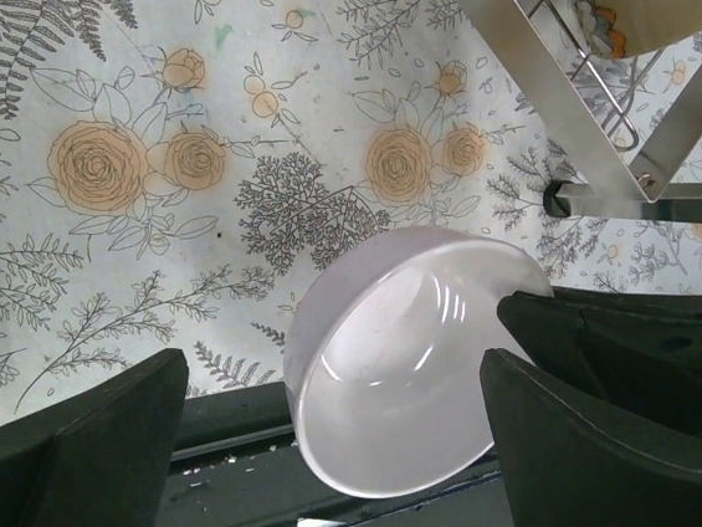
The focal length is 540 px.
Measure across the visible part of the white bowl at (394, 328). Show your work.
Real size: about 10.4 cm
Edges: (347, 494), (452, 231)
Size in pixels = sqrt((452 - 347)^2 + (494 - 231)^2) = 283 px
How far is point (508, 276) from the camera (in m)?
0.21
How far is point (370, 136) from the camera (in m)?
0.28
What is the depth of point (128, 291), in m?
0.24
